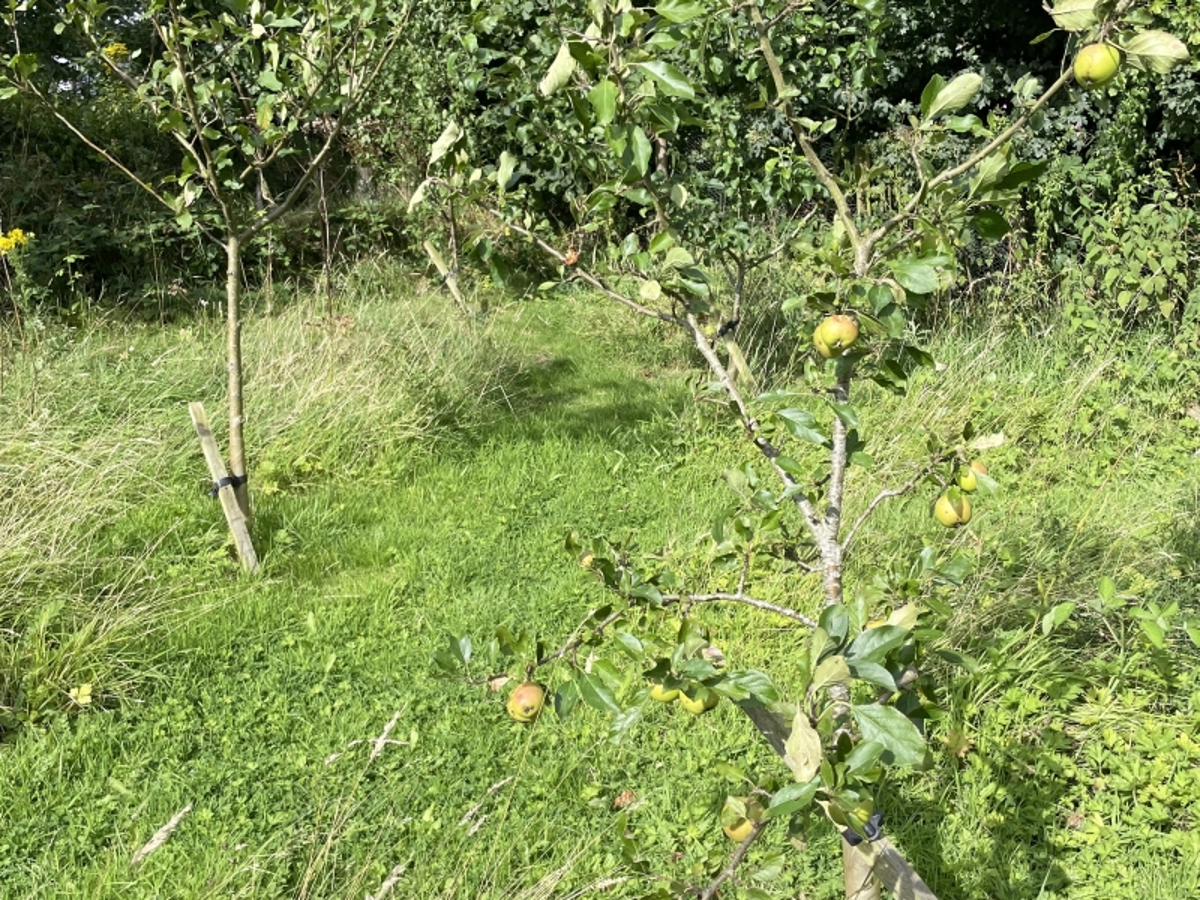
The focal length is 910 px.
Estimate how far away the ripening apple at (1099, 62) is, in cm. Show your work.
Edge pixels: (1072, 65), (1120, 65)
True span ≈ 6.0 cm
Apparent span = 1120 - 1072 = 48 px
Depth = focal length × true span / apparent span = 910 × 6.0 / 48 = 113.8 cm
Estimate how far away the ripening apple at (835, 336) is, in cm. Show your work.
Edge pixels: (812, 336), (858, 336)
True span ≈ 6.7 cm
Apparent span = 858 - 812 = 46 px
Depth = focal length × true span / apparent span = 910 × 6.7 / 46 = 132.5 cm
